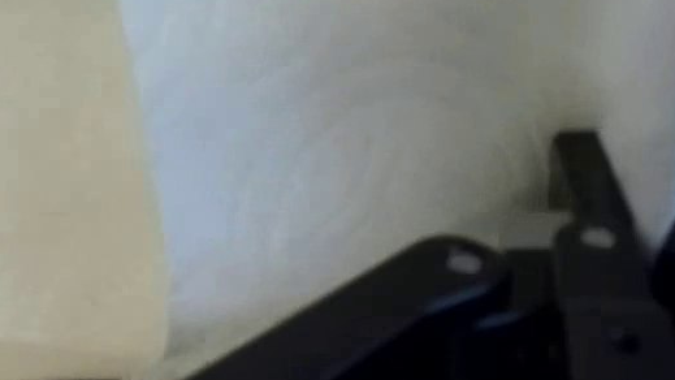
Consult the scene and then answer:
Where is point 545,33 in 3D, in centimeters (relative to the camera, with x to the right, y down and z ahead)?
(3.5, -2.6, 15.6)

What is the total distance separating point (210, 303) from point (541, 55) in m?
0.082

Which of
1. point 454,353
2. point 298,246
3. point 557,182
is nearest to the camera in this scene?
point 454,353

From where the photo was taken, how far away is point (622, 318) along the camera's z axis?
0.101 metres

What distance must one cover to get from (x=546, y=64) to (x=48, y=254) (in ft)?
0.334

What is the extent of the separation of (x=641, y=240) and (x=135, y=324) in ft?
0.357

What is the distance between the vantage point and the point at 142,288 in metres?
0.193

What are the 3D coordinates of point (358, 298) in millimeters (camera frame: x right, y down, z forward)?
(3, 13, 114)

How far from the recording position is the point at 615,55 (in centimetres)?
15.5

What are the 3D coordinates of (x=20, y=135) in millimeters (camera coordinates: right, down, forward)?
(-56, -10, 176)

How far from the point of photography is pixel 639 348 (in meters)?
0.096

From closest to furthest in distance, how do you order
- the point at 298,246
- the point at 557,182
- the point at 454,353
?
the point at 454,353
the point at 557,182
the point at 298,246

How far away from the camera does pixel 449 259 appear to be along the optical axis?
0.119 meters

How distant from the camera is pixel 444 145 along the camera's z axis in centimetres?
17.0

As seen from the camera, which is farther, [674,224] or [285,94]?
[285,94]

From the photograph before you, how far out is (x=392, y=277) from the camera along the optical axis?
0.386ft

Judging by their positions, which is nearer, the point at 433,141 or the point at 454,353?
the point at 454,353

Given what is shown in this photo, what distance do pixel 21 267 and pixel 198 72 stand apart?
5.8 centimetres

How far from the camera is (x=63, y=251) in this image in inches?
7.49

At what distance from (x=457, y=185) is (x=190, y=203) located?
4.9cm

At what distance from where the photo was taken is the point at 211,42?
16.2 centimetres

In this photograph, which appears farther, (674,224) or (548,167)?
(548,167)

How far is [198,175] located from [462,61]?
0.173ft
